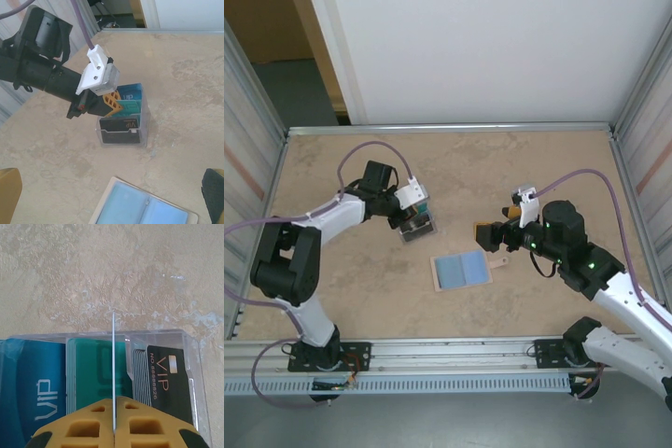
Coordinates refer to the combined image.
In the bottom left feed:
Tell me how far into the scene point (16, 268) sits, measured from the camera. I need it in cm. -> 19.8
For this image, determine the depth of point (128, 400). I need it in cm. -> 8.6
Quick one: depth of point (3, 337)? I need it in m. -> 0.185
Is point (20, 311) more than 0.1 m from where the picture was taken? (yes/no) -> Yes.
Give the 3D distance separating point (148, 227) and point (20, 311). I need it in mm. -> 142
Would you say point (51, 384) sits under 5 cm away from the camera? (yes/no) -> No.
